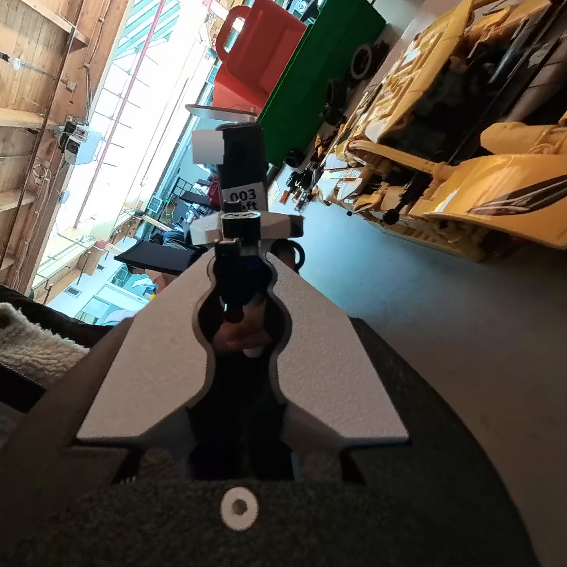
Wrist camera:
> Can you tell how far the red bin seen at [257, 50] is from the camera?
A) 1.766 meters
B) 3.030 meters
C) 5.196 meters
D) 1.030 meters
D)
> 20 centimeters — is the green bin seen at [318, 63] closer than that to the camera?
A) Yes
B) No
B)
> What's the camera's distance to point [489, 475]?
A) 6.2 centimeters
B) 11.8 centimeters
A)
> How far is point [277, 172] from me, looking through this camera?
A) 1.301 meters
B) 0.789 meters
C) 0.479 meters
B)
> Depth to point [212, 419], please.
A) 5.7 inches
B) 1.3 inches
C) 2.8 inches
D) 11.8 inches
D)
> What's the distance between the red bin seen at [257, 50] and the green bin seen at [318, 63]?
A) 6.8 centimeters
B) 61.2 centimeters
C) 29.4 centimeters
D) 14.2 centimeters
B)
